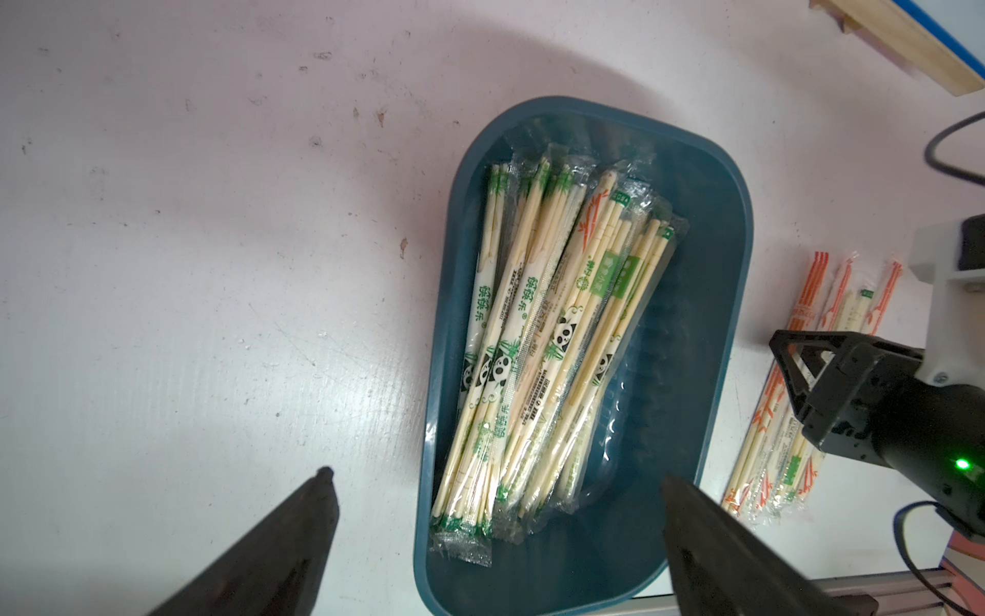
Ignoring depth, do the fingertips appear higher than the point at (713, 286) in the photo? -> no
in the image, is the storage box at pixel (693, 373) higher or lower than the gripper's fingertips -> higher
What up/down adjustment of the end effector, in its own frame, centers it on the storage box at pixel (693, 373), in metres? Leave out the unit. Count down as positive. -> 0.044
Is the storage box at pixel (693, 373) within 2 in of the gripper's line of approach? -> no
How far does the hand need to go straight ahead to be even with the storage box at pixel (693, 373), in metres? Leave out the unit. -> 0.109
